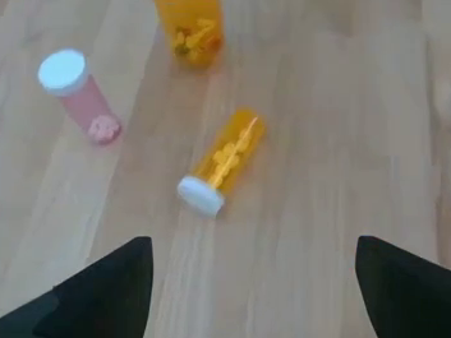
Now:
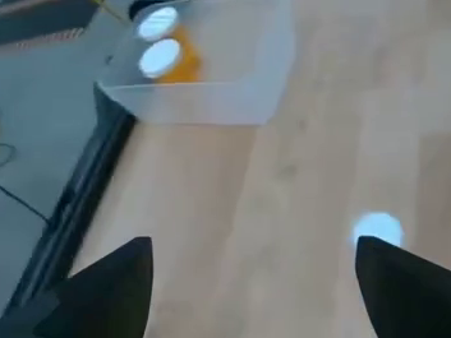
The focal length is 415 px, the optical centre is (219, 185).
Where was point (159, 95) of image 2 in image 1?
out of view
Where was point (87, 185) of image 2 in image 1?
out of view
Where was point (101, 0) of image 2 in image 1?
out of view
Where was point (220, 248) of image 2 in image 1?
out of view
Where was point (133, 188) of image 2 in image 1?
out of view
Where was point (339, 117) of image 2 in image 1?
out of view
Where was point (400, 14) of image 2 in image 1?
out of view
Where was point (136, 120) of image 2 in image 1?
out of view
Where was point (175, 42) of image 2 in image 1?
out of view
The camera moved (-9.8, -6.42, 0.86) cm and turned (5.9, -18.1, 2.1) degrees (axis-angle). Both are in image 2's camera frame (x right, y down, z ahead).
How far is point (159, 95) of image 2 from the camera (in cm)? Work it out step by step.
Same point in image 1: out of view, so can't triangulate
Estimated depth ≈ 39.4 cm
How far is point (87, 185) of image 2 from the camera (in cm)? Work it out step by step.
Same point in image 1: out of view, so can't triangulate
Estimated depth ≈ 42.6 cm
